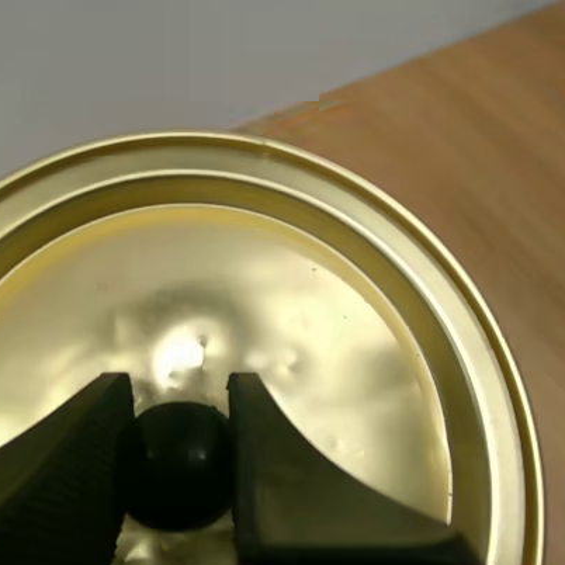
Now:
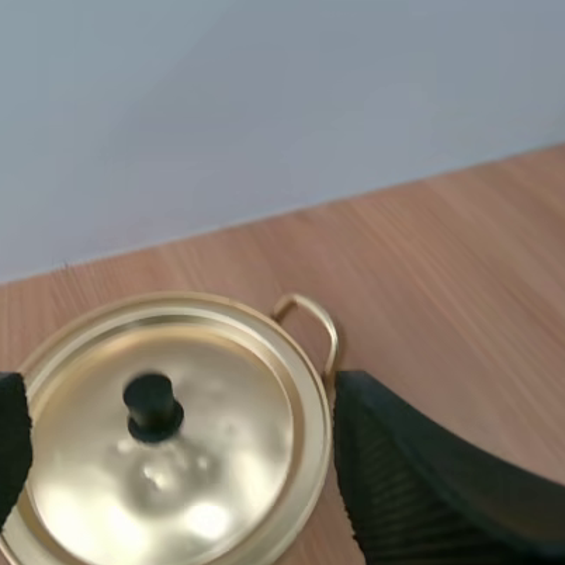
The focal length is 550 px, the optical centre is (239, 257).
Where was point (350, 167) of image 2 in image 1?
[288, 79]
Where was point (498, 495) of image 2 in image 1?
on the gripper
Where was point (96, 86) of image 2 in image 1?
[6, 26]
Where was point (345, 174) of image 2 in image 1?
[283, 87]
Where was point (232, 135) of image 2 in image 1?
[167, 62]
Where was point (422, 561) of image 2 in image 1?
on the gripper
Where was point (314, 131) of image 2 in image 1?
[252, 46]
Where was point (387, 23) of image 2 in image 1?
out of view
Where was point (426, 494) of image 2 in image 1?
on the gripper
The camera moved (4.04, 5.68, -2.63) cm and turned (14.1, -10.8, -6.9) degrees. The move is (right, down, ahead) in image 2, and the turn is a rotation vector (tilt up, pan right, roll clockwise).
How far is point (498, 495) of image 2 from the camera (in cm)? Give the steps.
Match in image 1: it moves with the camera, so can't triangulate
Depth ≈ 6.5 cm
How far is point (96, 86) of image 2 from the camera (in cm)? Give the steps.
Match in image 1: (6, 26)
Lens distortion: small
With the camera's turn undone = (6, 26) rotated by (-14.1, 10.8, 6.9) degrees = (150, 164)
Shift in y = 164 − 86 = 78 px
Pixels from centre = 164 − 257 = -93 px
Depth = (focal length × move down − pixels from centre × move ahead) ÷ shift = (550 × 5.68 − (-93) × (-2.63)) ÷ 78 = (3124 − 244.59) ÷ 78 = 2879.41 ÷ 78 = 36.9 cm
